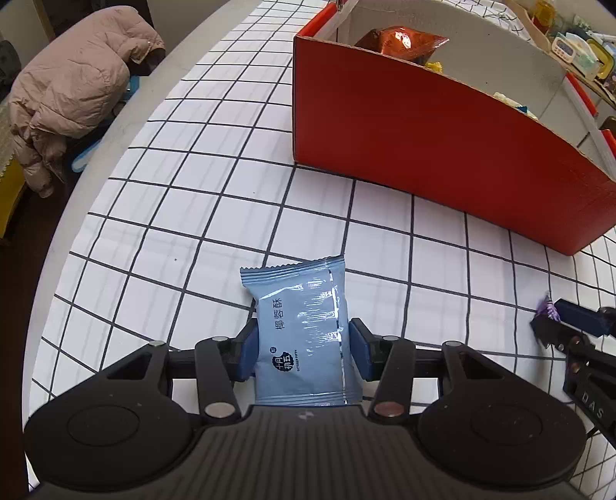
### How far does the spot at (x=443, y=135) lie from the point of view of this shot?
approx. 5.7 in

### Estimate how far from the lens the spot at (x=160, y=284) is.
approx. 6.9 in

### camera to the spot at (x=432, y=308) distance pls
approx. 6.8 in

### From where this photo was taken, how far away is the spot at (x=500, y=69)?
approx. 9.0 in

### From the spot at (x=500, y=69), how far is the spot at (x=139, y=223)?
approx. 16.2 in

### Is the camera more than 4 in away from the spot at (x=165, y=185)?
yes

